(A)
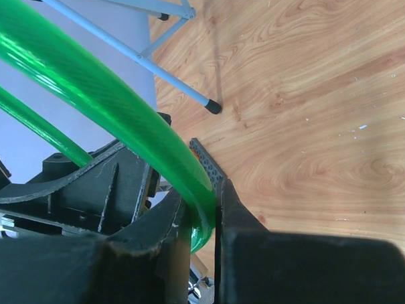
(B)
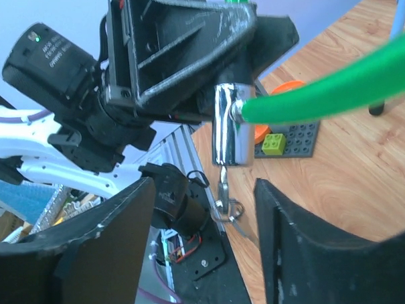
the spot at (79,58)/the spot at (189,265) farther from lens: The spot at (189,265).
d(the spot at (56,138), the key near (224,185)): 249 mm.
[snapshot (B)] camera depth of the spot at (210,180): 573 mm.
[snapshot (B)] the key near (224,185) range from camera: 146 mm.
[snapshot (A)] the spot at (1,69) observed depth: 635 mm.
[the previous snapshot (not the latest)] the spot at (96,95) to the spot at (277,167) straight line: 343 mm.
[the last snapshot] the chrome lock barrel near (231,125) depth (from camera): 135 mm.
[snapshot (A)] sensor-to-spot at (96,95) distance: 68 mm.
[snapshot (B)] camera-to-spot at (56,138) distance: 322 mm.
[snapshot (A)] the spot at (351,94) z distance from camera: 290 mm.
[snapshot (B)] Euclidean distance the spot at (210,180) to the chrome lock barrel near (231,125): 444 mm.
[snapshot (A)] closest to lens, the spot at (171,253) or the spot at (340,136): The spot at (171,253).
